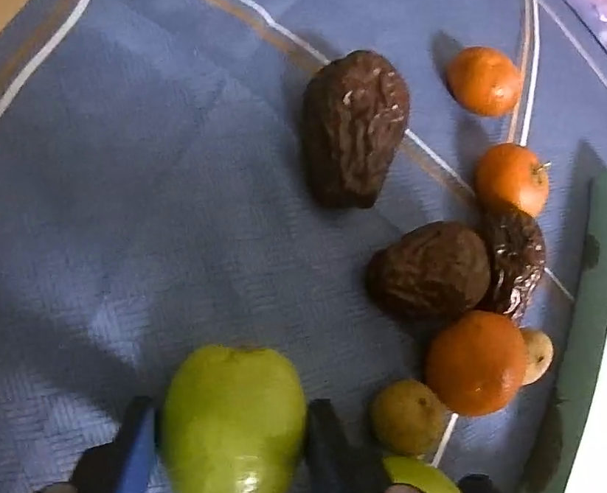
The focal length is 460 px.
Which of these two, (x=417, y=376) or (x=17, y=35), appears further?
(x=417, y=376)

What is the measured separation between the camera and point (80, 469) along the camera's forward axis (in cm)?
7.5

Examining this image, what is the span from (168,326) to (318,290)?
4.9 cm

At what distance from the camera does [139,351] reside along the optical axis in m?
0.115

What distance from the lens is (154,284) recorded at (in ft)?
0.396

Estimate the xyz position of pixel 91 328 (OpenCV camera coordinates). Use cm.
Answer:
(-5.7, 2.2, 11.1)

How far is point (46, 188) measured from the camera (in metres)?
0.111

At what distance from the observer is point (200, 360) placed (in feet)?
0.347

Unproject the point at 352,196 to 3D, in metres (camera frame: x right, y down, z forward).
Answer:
(0.016, -0.016, 0.143)

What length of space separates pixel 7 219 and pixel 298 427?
0.096m

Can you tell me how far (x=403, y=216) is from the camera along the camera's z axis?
166mm

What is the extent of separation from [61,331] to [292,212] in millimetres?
79

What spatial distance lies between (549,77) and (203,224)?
24.8 cm

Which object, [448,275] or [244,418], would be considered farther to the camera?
[448,275]

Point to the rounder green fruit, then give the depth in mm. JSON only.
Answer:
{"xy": [233, 446], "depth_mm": 94}

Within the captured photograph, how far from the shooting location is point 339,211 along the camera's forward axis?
153 millimetres

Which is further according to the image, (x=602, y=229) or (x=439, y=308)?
(x=602, y=229)

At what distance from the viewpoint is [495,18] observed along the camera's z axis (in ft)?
0.767
